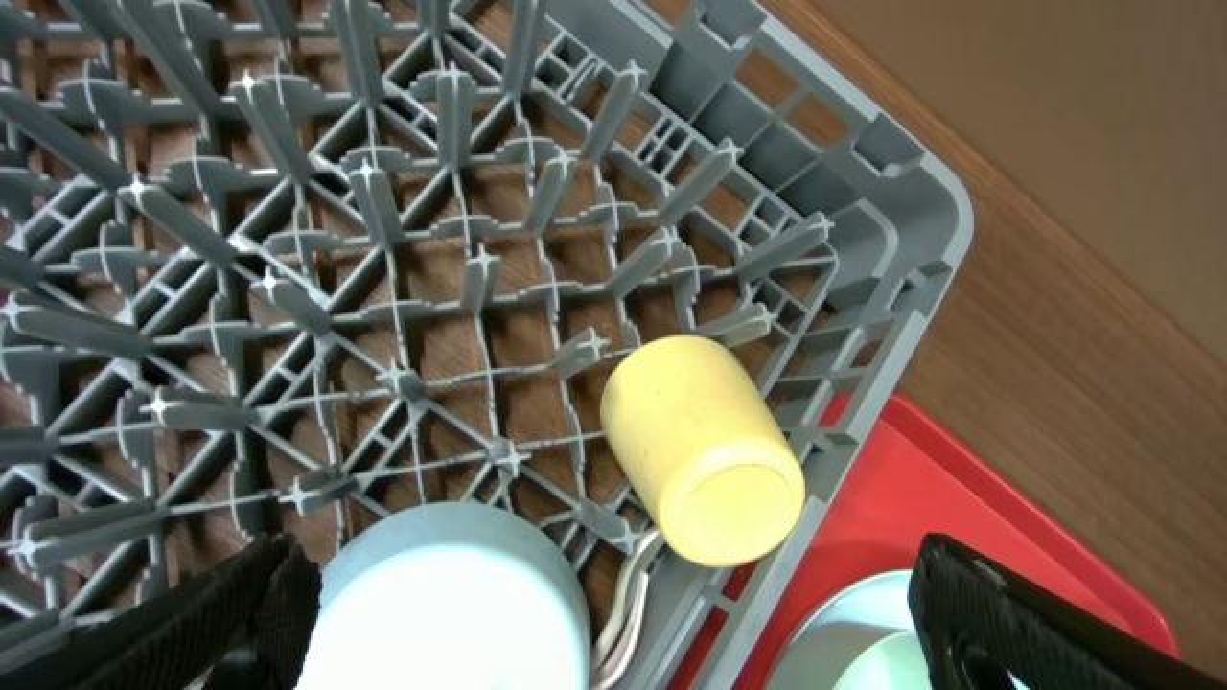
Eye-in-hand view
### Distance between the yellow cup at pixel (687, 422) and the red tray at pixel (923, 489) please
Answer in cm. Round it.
22 cm or so.

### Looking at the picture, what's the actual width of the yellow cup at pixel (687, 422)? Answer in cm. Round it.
Somewhere near 6 cm.

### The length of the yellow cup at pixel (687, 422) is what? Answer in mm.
99 mm end to end.

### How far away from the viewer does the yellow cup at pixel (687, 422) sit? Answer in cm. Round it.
I'd say 24 cm.

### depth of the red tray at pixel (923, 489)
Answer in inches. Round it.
The depth is 15 in.

